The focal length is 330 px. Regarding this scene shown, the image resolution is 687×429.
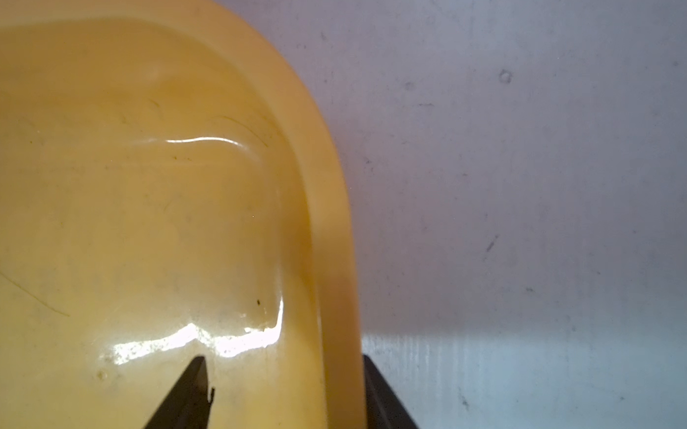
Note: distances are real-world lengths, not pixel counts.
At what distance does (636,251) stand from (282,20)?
157mm

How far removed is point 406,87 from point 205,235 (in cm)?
9.8

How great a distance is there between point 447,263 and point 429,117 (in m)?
0.05

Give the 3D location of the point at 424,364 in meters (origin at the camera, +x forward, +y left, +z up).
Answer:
(0.144, -0.031, -0.055)

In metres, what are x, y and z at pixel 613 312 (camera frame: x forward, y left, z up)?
(0.146, -0.098, -0.033)

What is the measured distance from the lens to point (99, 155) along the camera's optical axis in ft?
0.39

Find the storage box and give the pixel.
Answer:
(333, 198)

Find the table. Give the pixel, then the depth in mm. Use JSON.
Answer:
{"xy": [541, 147], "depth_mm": 138}

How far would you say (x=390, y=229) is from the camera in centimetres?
13.8

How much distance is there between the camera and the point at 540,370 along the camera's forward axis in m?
0.15

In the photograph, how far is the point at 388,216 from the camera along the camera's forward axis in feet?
0.45

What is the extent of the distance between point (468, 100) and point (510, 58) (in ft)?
0.07

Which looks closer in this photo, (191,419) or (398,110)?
(191,419)

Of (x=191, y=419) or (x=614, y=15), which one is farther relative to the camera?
(x=614, y=15)

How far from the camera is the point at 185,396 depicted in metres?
0.08

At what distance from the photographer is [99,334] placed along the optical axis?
0.13 m

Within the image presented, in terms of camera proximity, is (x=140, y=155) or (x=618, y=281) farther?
(x=618, y=281)

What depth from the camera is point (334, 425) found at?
7.7cm

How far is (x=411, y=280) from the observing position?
0.14 m
